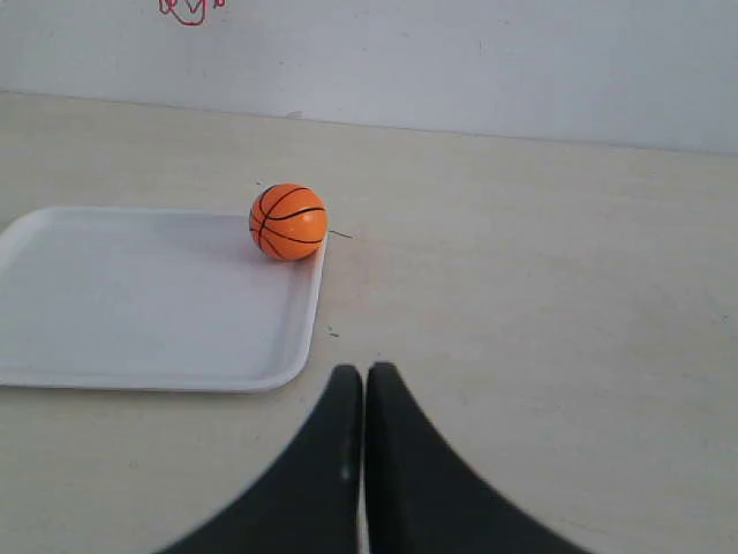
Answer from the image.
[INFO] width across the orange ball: 5.9 centimeters
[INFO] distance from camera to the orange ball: 41.4 centimeters
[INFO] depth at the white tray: 40.0 centimeters
